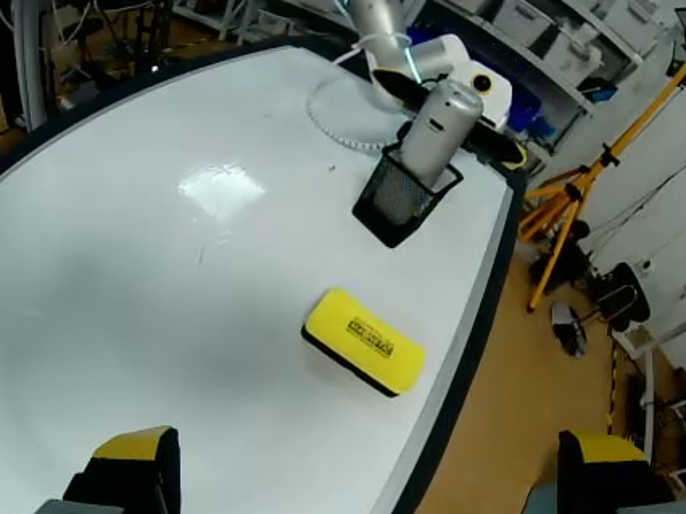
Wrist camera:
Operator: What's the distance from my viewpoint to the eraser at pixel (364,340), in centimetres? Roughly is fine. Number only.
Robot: 29
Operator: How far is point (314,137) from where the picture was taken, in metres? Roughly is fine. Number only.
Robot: 0.48
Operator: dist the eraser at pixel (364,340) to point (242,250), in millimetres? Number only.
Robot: 150
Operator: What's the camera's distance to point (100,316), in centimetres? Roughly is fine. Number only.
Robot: 24
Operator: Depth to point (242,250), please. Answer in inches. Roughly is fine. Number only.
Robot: 13
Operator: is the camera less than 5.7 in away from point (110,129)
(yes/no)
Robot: No
